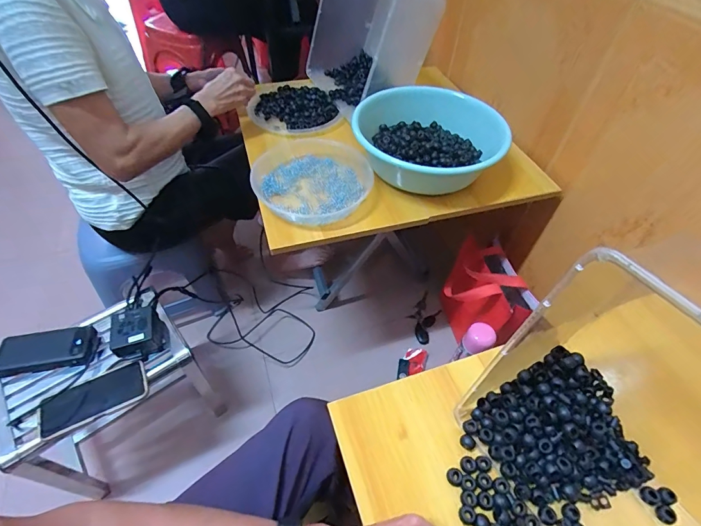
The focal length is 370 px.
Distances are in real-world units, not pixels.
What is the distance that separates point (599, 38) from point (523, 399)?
55.8 centimetres

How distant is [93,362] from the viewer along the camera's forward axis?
25.63 inches

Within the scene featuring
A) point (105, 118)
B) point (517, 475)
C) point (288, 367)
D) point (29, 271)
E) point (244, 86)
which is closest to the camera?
point (517, 475)

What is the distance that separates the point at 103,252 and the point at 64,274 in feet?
1.554

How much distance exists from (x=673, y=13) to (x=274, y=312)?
980mm

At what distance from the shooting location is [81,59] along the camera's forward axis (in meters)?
0.473

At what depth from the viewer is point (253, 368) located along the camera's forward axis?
3.133 ft

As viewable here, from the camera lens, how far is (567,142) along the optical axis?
694 mm

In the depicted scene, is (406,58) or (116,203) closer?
(116,203)

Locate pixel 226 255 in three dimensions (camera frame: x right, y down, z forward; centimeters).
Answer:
(-37.5, -2.2, 113.3)

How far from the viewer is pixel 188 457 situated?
83.0 centimetres

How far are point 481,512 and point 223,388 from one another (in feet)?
2.269

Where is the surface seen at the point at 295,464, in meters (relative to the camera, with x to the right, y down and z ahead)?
(-0.079, 0.291, 0.543)

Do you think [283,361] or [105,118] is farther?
[283,361]

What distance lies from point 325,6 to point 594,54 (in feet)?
1.754

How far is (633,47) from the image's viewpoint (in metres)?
0.542

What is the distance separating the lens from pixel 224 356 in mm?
974

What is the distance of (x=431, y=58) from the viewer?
0.986 meters

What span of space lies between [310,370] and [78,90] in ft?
2.470

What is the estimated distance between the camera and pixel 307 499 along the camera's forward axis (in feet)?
1.760

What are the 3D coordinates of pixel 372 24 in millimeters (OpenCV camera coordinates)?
(51, -549, 863)

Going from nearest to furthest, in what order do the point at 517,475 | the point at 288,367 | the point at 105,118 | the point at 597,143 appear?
the point at 517,475 < the point at 105,118 < the point at 597,143 < the point at 288,367

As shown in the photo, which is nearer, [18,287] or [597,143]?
[597,143]
